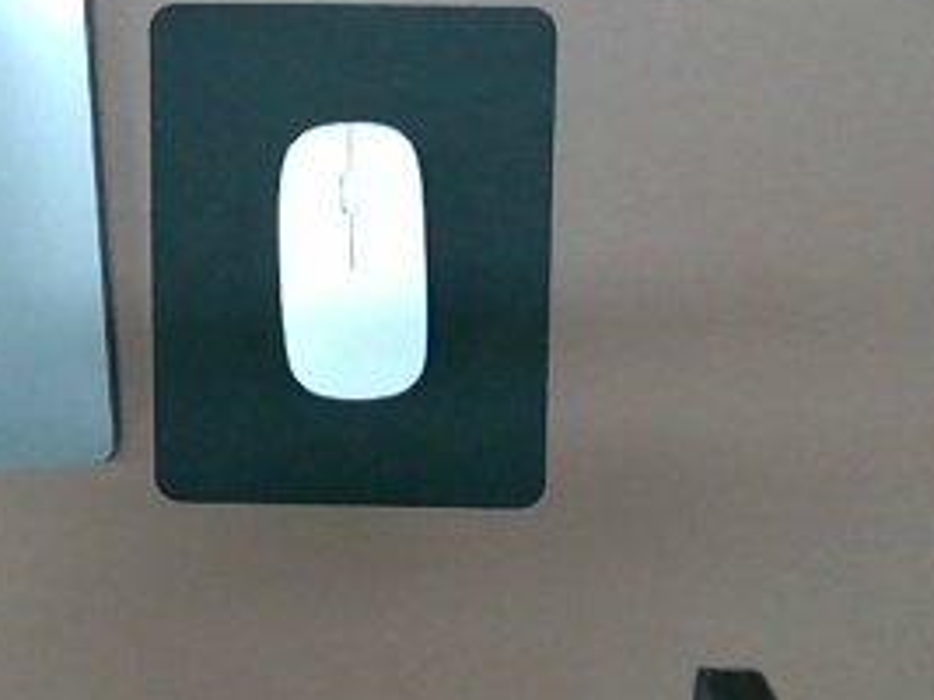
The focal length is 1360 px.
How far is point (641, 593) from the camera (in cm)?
57.0
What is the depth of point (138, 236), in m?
0.556
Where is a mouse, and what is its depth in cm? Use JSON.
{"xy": [362, 253], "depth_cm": 53.0}
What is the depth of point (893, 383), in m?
0.556
